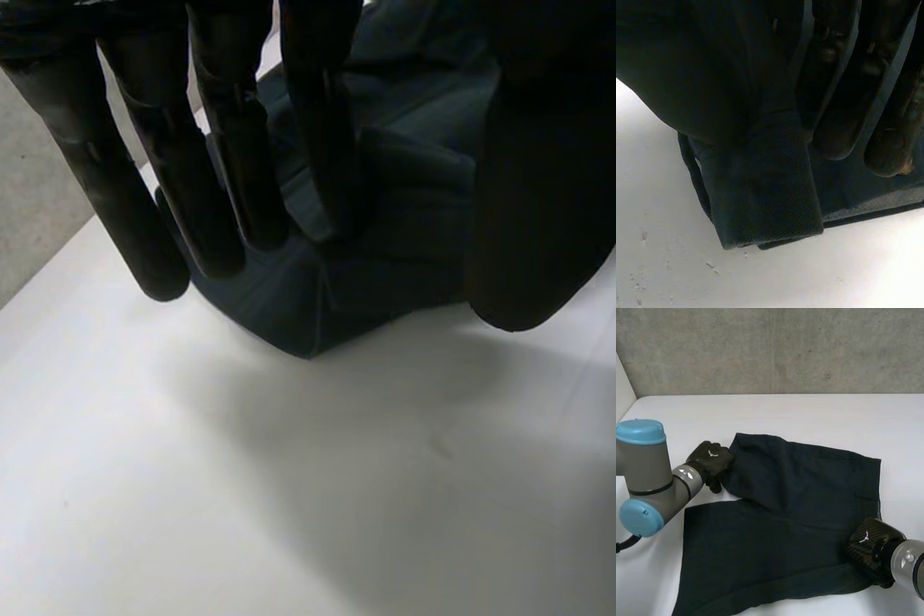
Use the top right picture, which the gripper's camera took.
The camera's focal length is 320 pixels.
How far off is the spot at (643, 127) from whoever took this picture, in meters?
About 0.143 m.
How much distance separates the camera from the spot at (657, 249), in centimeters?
Its depth is about 13.7 cm.
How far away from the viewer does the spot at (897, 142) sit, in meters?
0.110 m or so.
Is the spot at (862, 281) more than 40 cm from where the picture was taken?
no
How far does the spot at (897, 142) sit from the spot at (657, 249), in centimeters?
It comes to 10.7 cm.
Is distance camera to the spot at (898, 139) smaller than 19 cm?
yes
